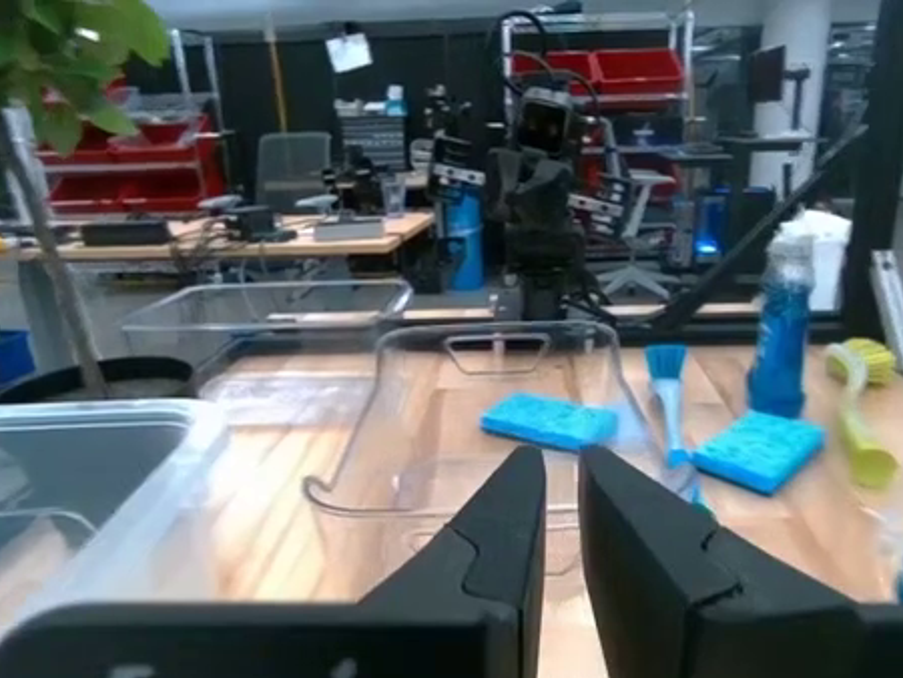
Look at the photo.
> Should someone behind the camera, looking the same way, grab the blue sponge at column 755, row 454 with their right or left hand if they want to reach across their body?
Left.
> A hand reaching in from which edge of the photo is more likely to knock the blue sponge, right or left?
Right.
